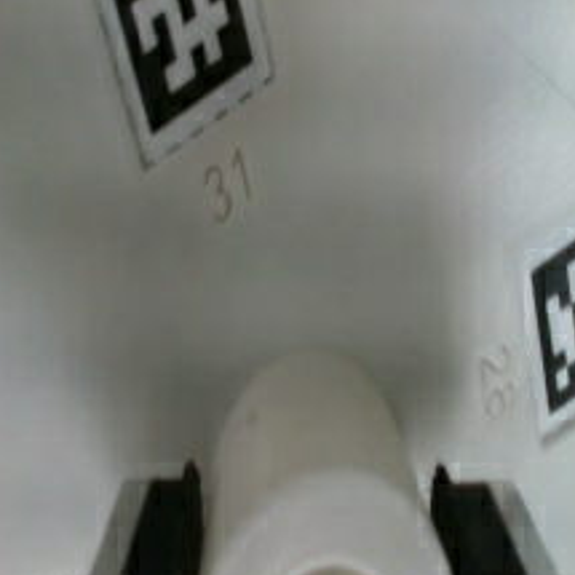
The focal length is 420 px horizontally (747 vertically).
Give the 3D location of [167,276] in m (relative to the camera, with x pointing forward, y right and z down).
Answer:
(0.113, -0.032, -0.002)

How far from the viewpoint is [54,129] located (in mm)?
115

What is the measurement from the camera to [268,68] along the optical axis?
113mm

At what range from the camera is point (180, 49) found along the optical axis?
0.379 feet

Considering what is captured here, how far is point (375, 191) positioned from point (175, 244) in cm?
5.0

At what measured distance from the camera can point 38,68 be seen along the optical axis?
0.369 feet

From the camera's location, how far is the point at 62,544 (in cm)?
13.1

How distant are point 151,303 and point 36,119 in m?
0.04

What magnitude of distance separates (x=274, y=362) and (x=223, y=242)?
0.070ft

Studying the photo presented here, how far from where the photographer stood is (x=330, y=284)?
97 mm

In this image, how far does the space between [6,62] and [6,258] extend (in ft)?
0.10

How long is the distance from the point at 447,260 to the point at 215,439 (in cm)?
6.9

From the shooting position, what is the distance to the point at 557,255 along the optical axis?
136 millimetres

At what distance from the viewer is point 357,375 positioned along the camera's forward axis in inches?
3.77

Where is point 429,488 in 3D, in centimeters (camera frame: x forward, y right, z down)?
(11.0, 3.7, 2.9)

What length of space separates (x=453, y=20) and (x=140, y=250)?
9.7 centimetres

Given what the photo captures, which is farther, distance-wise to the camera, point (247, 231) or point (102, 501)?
point (102, 501)

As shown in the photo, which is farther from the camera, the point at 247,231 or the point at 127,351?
the point at 127,351

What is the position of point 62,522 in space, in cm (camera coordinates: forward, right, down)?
(13.0, -6.8, 4.0)

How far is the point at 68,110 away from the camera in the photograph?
0.12 m
